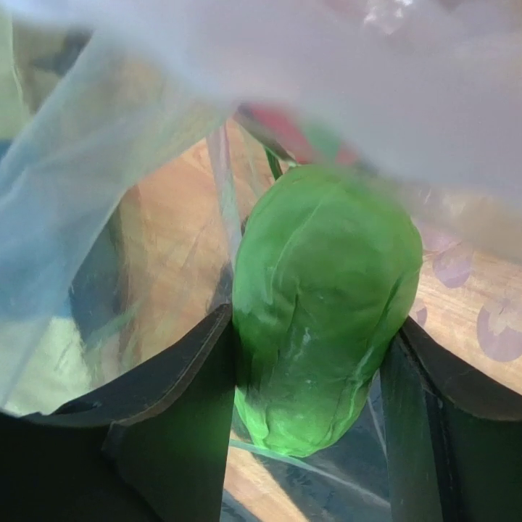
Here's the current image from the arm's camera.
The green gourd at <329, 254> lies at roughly 10.9 cm from the camera.
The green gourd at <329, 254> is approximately 4.3 cm in width.
